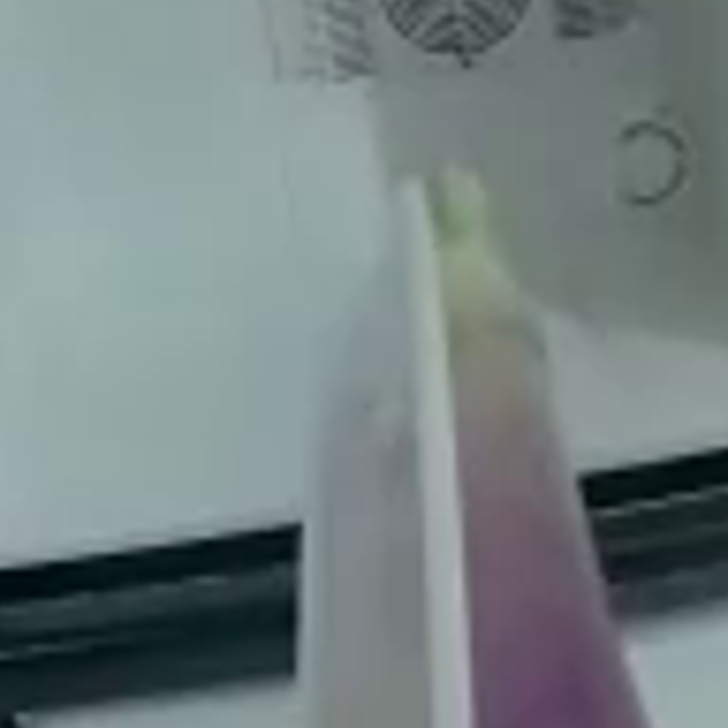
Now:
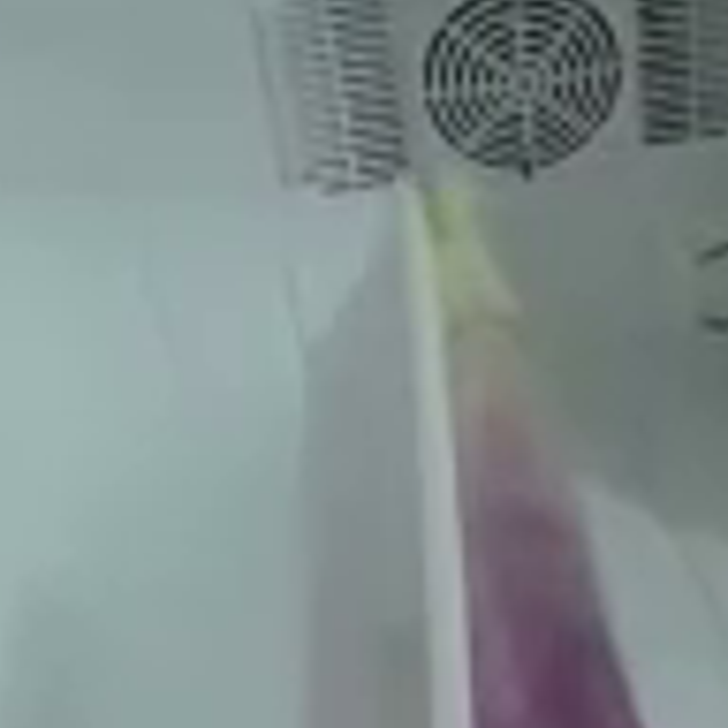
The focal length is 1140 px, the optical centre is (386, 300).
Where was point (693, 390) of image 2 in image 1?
[623, 253]
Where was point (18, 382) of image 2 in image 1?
[64, 251]
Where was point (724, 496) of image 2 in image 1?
[644, 311]
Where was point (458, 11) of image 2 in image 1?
out of view
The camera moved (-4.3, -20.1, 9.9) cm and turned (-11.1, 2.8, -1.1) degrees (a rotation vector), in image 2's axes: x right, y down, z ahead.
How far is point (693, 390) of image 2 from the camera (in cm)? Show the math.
In image 1: (623, 253)
Lens distortion: small
Corrected for the turn = (623, 253) rotated by (11.1, -2.8, 1.1) degrees = (574, 33)
Parallax in y = 33 - 390 = -357 px
Pixels from centre = 33 - 300 = -267 px
Depth = (focal length * move down - pixels from centre * move ahead) / parallax = (1140 * (-20.1) - (-267) * 9.9) / (-357) = (-22914 - (-2643.3)) / (-357) = -20270.7 / (-357) = 56.8 cm
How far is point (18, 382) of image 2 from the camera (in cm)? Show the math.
In image 1: (64, 251)
Lens distortion: too large to triangulate
Depth: about 54.1 cm
